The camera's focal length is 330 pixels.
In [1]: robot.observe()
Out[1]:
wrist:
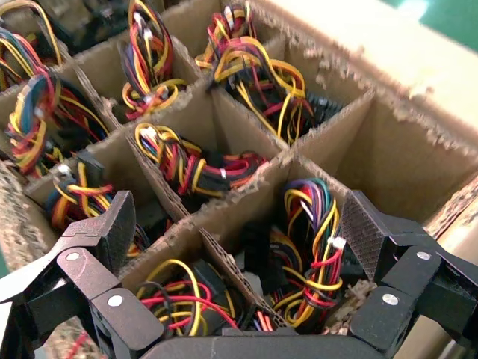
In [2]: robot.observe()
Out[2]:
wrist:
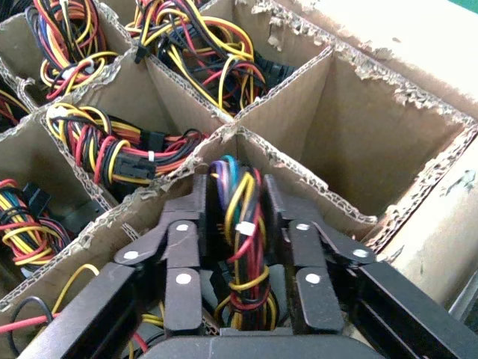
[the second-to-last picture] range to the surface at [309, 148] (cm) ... 23
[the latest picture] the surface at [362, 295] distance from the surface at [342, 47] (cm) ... 15
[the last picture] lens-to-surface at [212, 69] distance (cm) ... 20
